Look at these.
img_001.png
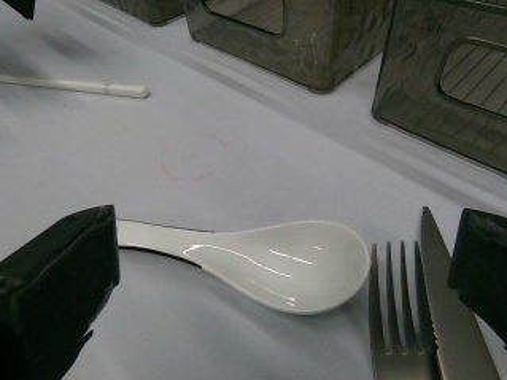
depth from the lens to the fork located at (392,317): 135 millimeters
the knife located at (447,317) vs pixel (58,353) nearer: pixel (58,353)
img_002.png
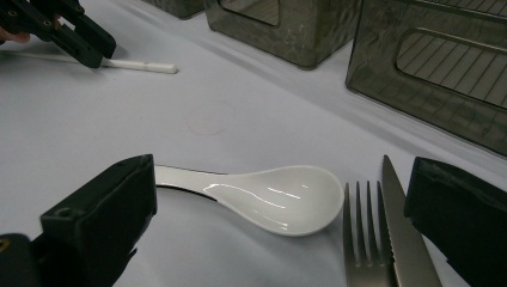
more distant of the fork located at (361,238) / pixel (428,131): pixel (428,131)
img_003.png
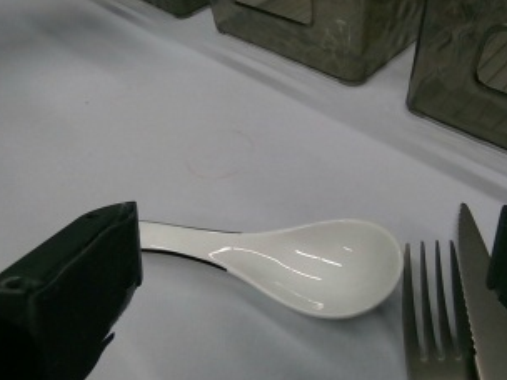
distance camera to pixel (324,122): 211 millimeters
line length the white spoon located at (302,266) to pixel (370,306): 36 millimeters
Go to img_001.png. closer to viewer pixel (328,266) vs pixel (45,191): pixel (328,266)
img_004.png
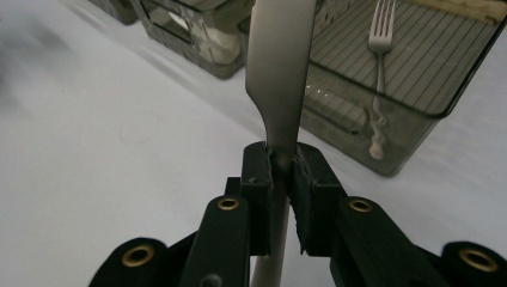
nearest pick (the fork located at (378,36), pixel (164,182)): pixel (164,182)
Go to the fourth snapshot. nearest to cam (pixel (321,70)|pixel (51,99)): pixel (321,70)
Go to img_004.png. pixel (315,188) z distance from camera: 73 millimeters
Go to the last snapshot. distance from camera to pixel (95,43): 339 millimeters
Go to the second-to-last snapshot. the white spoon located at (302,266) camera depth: 151 millimeters
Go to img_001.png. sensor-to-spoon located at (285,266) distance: 148 millimeters
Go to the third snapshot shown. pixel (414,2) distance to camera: 223 millimeters
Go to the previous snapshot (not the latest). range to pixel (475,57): 160 millimeters
